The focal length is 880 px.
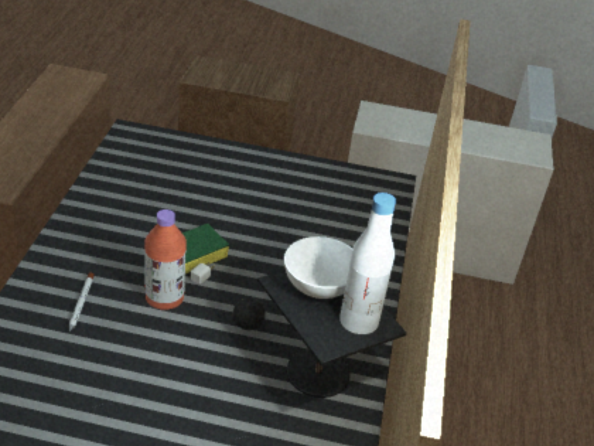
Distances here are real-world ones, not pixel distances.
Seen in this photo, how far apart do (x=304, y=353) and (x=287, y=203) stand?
1.412 feet

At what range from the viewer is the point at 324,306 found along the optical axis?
136.1 centimetres

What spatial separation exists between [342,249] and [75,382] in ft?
1.57

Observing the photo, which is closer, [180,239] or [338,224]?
[180,239]

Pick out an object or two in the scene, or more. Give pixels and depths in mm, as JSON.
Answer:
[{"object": "ball", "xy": [249, 313], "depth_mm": 1490}, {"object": "bottle", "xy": [369, 269], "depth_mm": 1244}, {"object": "bowl", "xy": [318, 266], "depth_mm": 1422}]

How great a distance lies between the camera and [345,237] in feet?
5.77

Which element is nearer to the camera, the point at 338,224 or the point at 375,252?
the point at 375,252

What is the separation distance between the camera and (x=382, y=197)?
1207 millimetres

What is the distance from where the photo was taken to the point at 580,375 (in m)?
2.51

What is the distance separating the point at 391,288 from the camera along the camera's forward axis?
1.65 meters

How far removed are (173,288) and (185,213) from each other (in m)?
0.28

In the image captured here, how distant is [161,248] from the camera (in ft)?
4.80

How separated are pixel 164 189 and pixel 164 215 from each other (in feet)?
1.23

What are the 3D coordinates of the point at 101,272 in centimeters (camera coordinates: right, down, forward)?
(-36.0, 9.1, 160.2)

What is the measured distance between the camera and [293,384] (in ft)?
4.70

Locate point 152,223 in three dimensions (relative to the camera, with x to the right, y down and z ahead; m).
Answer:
(-0.287, 0.000, 1.730)

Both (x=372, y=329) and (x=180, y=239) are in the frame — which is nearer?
(x=372, y=329)

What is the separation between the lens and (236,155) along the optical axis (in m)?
1.95
